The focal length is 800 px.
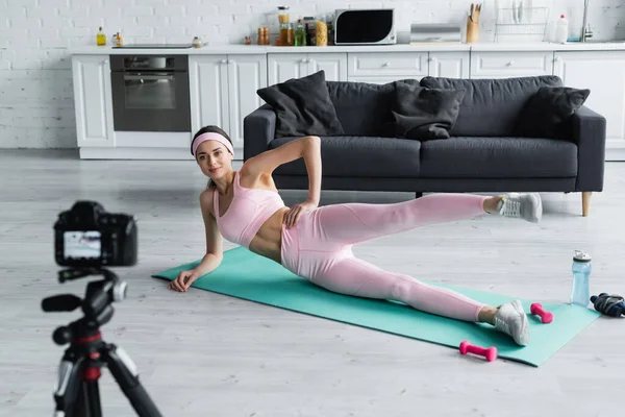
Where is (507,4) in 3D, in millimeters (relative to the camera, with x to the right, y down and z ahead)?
(1568, -1635, 6426)

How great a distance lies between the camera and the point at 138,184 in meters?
5.50

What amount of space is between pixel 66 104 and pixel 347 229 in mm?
4617

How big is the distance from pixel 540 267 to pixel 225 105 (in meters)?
3.36

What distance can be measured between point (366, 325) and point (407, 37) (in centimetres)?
415

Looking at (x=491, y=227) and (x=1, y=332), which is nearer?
(x=1, y=332)

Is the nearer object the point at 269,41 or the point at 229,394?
the point at 229,394

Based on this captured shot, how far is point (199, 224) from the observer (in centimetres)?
442

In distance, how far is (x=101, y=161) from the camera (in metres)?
6.45

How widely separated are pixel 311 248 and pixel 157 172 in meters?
3.03

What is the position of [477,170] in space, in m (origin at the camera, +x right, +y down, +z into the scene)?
(0.92, -0.21, 4.48)

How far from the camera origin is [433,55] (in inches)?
238

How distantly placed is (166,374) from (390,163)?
231 centimetres

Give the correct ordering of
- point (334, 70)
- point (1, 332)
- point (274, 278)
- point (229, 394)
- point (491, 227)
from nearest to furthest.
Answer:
1. point (229, 394)
2. point (1, 332)
3. point (274, 278)
4. point (491, 227)
5. point (334, 70)

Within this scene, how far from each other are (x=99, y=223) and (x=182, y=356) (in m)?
1.39

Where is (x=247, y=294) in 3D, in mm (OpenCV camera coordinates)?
(-263, 347, 3232)

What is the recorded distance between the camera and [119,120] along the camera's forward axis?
21.0 ft

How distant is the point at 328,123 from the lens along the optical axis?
16.2 ft

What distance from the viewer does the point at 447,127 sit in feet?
15.8

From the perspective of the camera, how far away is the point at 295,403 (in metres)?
2.32

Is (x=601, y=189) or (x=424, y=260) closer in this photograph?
(x=424, y=260)

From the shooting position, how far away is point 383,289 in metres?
3.01

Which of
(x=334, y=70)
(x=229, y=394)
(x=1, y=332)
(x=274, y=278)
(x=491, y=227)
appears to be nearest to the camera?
(x=229, y=394)
